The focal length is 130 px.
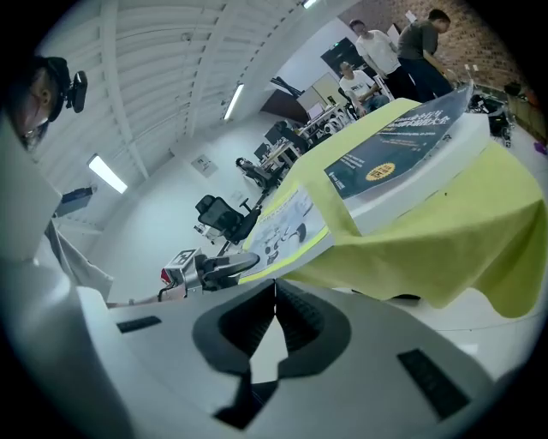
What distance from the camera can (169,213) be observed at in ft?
8.367

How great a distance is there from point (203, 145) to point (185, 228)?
91.30 inches

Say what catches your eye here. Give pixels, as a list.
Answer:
- blue book [402,141]

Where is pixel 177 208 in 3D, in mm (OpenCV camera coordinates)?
(-2294, -206, 2663)

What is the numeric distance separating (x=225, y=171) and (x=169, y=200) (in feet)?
5.303

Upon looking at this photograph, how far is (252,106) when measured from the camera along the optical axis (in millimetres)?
3898

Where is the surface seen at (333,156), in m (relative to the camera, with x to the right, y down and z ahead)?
(0.185, -0.191, 0.363)

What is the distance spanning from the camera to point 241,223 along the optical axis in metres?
2.066

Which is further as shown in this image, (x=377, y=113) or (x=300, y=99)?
(x=300, y=99)

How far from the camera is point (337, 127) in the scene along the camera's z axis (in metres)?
3.015

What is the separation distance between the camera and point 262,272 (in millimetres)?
213

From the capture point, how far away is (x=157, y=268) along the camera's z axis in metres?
2.214

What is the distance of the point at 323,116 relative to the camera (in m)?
1.852

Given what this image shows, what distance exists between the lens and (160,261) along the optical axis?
2291 mm

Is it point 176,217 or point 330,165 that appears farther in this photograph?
point 176,217

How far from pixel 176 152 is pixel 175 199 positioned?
4.230 feet

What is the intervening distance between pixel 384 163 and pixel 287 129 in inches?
91.72

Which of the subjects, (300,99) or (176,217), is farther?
(300,99)
